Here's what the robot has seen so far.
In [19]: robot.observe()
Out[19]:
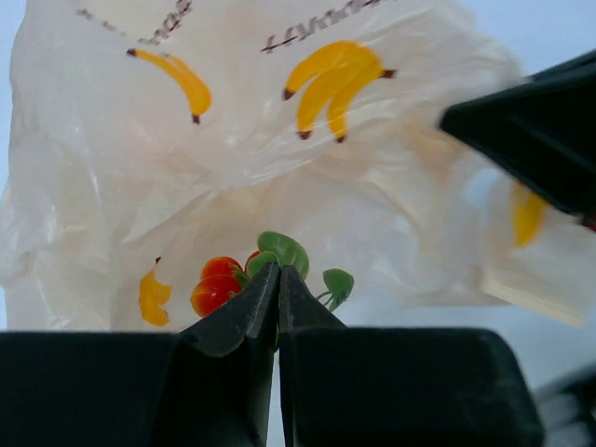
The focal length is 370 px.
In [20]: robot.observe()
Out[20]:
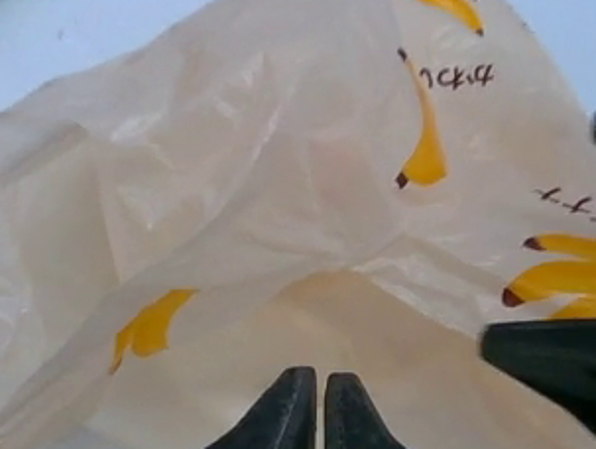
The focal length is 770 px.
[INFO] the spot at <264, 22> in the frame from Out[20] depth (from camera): 25.1 cm
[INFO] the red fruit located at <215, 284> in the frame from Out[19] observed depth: 16.2 cm
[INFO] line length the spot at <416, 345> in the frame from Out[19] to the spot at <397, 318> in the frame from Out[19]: 33.7 cm
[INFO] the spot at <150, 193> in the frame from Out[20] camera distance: 22.9 cm
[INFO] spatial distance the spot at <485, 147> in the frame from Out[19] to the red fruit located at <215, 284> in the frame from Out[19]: 15.0 cm
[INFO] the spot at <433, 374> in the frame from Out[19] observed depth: 3.0 cm
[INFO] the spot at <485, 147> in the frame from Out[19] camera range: 18.5 cm
